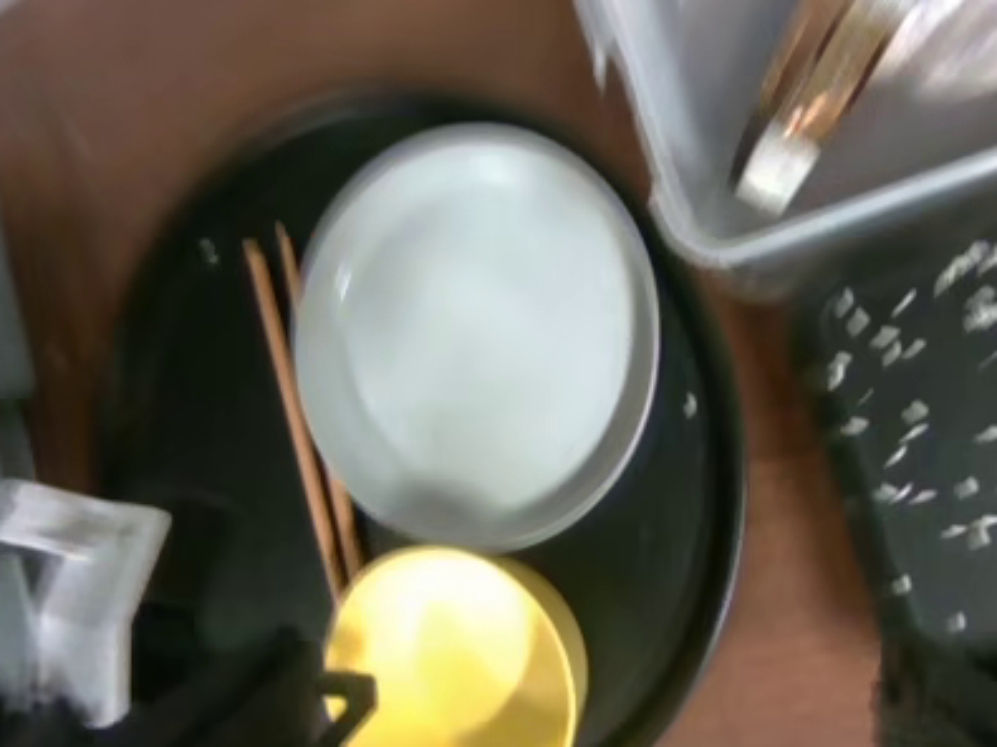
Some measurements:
Estimate how far the round black tray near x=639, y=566 sits to the left or right of the gripper tips.
0.020m right

Along the line the hand is pointing, how far ahead of the fingertips does the round black tray lie?
Approx. 0.220m

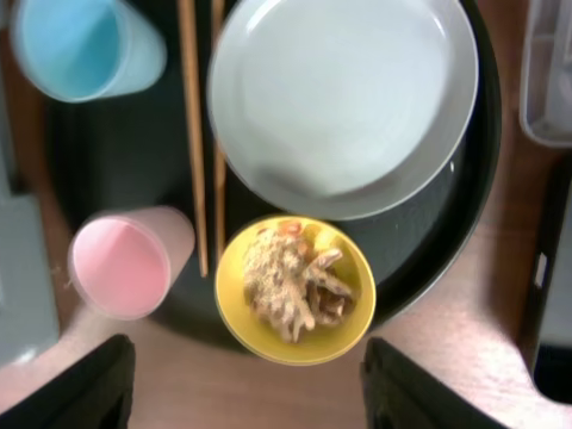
Estimate how far the yellow bowl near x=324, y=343 sits to the left or right of the gripper tips.
0.062m right

Along the line the hand is pointing, how far ahead of the fingertips does the yellow bowl lie?
Approx. 0.165m

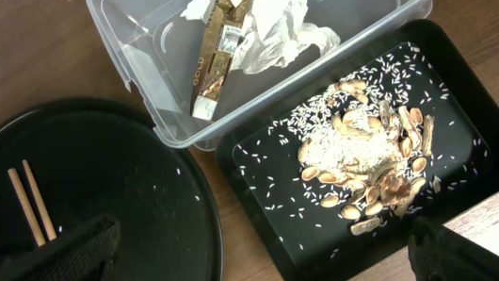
Estimate how far the shallow black rectangular tray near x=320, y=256 sits to the left or right of the gripper tips.
0.063m right

Along the line the hand is pointing, how far ahead of the fingertips does the shallow black rectangular tray lie?
Approx. 0.173m

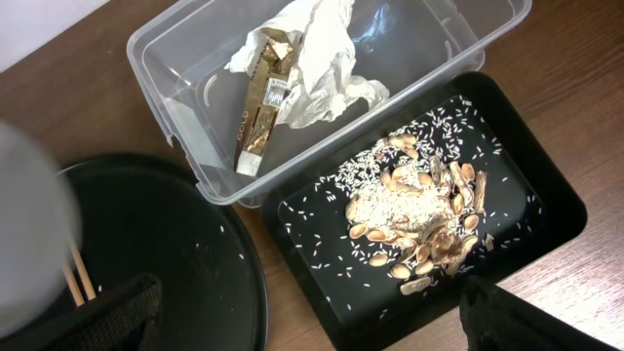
Estimate how far the shallow black rectangular tray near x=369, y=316 sits to the left or right of the gripper tips.
0.063m right

Along the line the hand is pointing, how far ahead of the fingertips does the shallow black rectangular tray lie?
Approx. 0.173m

